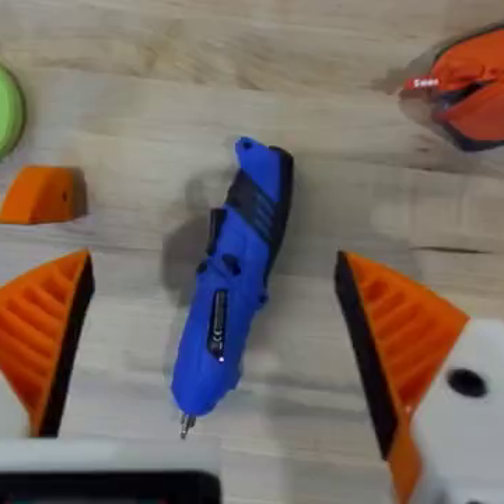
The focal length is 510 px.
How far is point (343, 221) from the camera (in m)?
0.39
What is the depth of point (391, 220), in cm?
39.0
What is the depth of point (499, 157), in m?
0.38
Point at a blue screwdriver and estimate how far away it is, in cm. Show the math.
Pixel: (249, 221)
Opposite edges: (199, 415), (266, 146)
Span in pixels = √((266 - 199)² + (415 - 146)²) = 277 px
Physical span ≈ 19.7 cm
Depth = focal length · physical span / span in pixels = 510 · 19.7 / 277 = 36.3 cm
